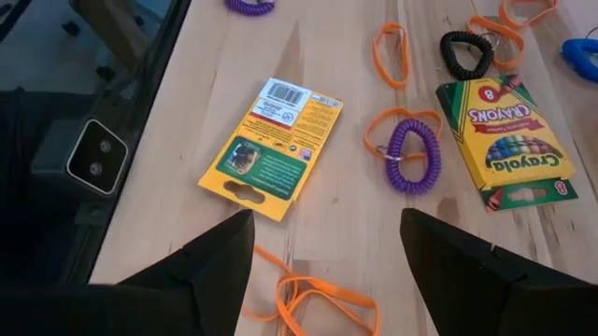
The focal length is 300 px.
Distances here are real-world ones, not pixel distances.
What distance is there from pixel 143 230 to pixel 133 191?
0.112 ft

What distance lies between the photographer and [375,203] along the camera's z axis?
0.740ft

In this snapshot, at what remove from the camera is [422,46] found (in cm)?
29.5

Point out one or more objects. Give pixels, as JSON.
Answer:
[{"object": "purple coiled band", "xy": [410, 153]}]

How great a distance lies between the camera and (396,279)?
201 millimetres

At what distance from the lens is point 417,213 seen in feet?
0.33

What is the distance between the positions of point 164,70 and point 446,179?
0.27 metres

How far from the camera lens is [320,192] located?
231 millimetres

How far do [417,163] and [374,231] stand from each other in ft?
0.21

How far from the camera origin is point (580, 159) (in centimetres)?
23.7

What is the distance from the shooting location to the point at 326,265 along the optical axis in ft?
0.68

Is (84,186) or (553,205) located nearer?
(84,186)

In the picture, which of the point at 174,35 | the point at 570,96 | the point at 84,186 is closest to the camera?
the point at 84,186

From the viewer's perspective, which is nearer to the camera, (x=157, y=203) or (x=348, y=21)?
(x=157, y=203)

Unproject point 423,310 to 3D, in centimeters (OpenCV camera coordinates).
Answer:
(7.6, 9.3, 19.2)

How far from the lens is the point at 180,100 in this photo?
0.27 m

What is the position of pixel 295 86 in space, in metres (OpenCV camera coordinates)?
(-0.008, -0.070, 0.264)

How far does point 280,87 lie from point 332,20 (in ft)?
0.36
